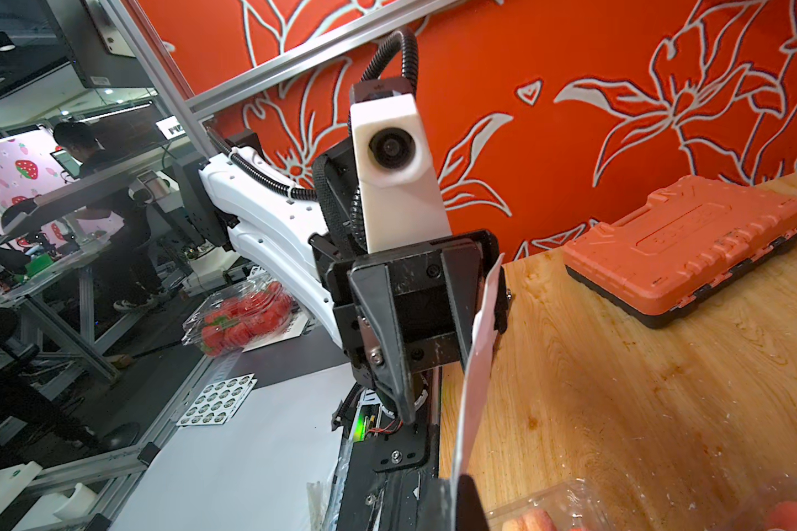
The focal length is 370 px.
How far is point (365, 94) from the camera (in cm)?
19.0
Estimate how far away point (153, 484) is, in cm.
56.7
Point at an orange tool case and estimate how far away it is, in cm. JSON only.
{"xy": [705, 229], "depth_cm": 50.7}
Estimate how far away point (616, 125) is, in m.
0.652
